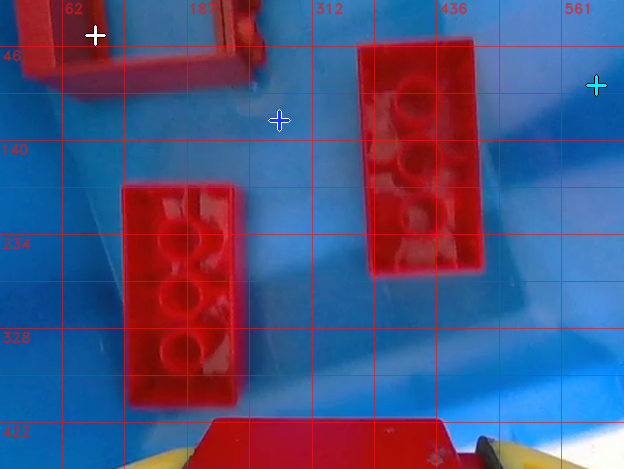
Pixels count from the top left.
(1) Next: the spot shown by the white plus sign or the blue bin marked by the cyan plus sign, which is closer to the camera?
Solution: the blue bin marked by the cyan plus sign
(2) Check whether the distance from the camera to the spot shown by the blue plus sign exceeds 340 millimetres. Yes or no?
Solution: no
